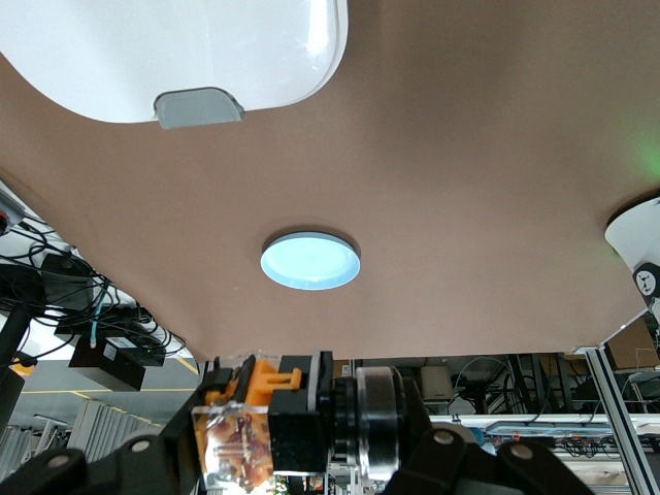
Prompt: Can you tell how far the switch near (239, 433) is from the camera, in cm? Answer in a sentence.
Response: It's 12.1 cm away.

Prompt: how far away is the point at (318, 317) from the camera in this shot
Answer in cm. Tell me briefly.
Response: Somewhere near 96.0 cm.

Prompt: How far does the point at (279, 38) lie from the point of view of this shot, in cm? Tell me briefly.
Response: Somewhere near 25.3 cm.

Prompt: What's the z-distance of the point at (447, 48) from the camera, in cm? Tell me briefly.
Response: About 41.3 cm from the camera.

